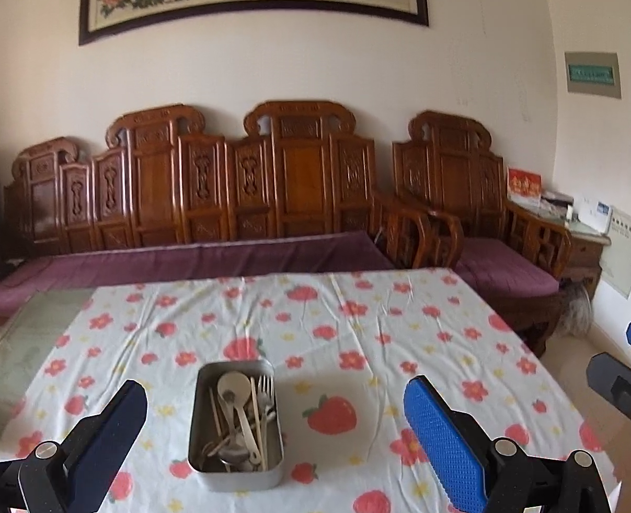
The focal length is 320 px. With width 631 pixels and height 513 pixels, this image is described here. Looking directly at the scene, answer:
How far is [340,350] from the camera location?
60.2cm

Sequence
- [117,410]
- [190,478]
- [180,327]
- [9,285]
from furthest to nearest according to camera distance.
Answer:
[9,285], [180,327], [190,478], [117,410]

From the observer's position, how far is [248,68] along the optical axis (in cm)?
131.3

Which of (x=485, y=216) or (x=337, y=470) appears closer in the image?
(x=337, y=470)

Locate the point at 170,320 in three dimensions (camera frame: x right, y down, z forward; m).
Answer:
(-0.328, 0.142, 0.665)

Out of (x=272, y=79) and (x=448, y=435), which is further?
(x=272, y=79)

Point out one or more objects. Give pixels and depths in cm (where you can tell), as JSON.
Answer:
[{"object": "glass strip", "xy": [14, 354]}, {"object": "metal tin", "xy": [236, 474], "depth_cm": 30.3}, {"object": "table", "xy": [381, 449], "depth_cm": 39.4}, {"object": "carved wooden bench", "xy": [224, 186], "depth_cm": 141.1}, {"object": "utensils", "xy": [242, 419], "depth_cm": 40.7}]

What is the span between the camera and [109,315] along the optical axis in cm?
66.8

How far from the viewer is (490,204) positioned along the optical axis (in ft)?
5.217

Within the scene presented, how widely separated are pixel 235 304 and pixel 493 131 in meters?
1.692

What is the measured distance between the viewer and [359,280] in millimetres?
868

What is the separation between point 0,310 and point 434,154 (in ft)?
7.006

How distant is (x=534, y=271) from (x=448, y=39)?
1251 millimetres

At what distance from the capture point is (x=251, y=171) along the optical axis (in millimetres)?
1422

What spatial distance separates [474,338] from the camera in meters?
0.640

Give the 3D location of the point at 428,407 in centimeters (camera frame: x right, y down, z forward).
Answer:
(3.9, 4.8, 9.3)

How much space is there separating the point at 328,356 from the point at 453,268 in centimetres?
67.9

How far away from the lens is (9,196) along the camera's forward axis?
1207 millimetres
